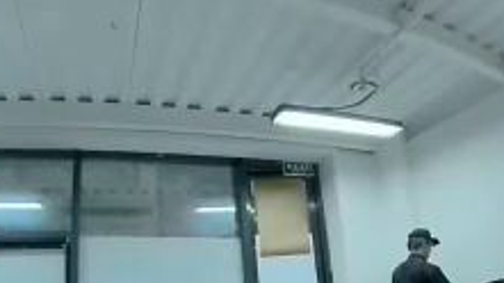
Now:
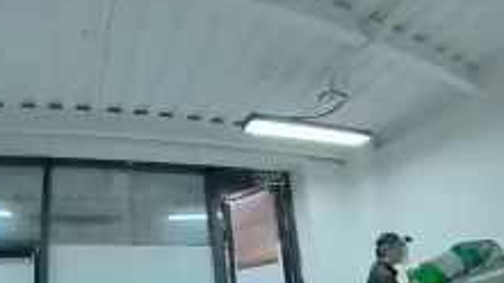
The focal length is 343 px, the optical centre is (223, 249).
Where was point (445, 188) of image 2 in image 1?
[477, 180]
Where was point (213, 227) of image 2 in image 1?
[241, 218]
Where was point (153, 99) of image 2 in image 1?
[182, 91]
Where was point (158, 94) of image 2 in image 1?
[187, 86]
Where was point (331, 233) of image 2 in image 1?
[361, 225]
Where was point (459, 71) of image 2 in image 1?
[491, 60]
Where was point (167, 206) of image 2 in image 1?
[195, 198]
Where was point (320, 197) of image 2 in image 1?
[349, 188]
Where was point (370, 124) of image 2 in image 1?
[401, 114]
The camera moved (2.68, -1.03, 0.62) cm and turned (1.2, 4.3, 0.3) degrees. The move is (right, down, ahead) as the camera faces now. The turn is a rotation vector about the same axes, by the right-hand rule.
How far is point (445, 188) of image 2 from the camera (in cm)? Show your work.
Match in image 1: (477, 180)
Lens distortion: too large to triangulate
Depth ~ 299.8 cm
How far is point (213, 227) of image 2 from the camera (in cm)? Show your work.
Match in image 1: (241, 218)
Lens distortion: small
Without the rotation = (241, 218) rotated by (-1.2, -4.3, -0.3) degrees = (215, 225)
Parallax in x = 215 - 213 = 2 px, too small to triangulate
Depth ~ 349.5 cm
